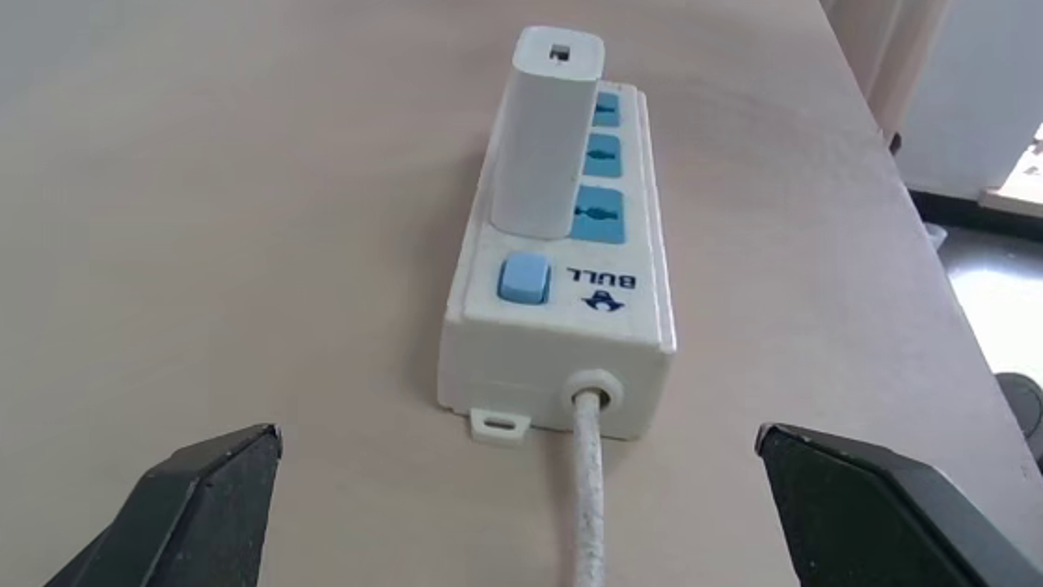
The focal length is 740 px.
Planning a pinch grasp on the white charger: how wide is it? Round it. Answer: 1 inch
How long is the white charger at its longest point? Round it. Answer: 2 inches
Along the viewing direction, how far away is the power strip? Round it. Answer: 7 inches
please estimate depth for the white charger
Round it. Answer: 7 inches
